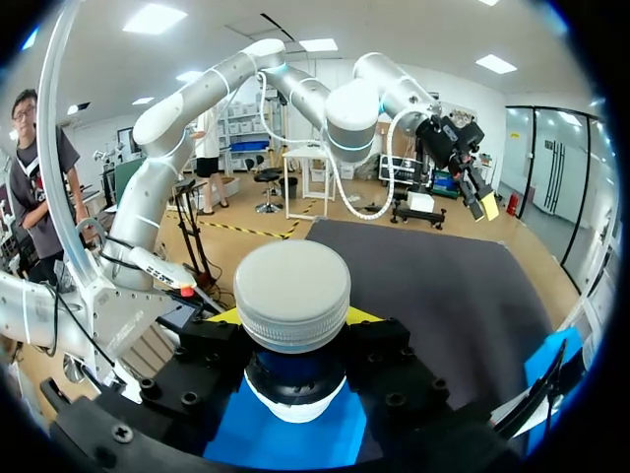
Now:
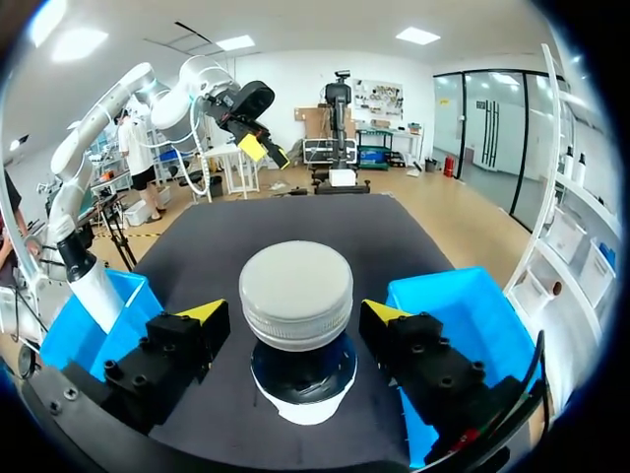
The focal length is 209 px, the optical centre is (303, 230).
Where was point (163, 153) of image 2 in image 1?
[234, 143]
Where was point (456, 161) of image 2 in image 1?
[520, 199]
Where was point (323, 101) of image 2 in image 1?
hidden
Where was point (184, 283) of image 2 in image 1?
hidden
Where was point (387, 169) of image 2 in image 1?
[456, 199]
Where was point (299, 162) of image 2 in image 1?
[373, 176]
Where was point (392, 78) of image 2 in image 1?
[468, 103]
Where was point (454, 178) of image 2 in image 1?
[516, 218]
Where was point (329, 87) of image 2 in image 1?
hidden
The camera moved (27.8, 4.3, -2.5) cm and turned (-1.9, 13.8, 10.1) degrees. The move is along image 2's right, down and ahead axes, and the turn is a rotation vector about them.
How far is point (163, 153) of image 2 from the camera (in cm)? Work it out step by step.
Same point in image 1: (234, 143)
Lens distortion: too large to triangulate
Depth by eye ~ 341.6 cm
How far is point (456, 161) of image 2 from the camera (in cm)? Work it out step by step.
Same point in image 1: (520, 199)
Lens distortion: too large to triangulate
Depth by eye ~ 326.8 cm
